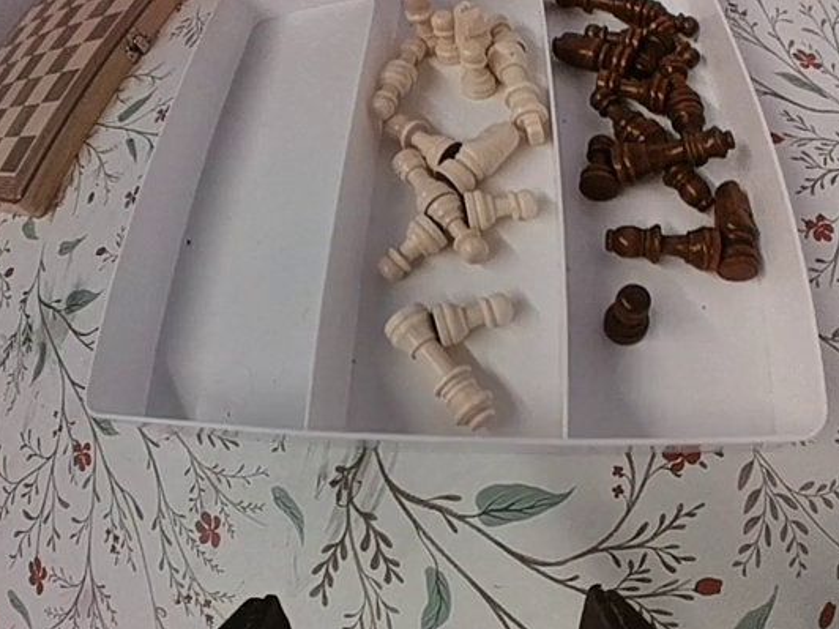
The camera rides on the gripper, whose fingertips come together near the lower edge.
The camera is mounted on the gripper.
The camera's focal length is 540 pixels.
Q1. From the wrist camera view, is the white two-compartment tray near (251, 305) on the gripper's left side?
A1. yep

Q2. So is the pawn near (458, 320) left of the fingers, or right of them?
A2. right

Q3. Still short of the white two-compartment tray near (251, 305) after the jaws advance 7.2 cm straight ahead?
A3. yep

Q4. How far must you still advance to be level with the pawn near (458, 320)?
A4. 11.6 cm

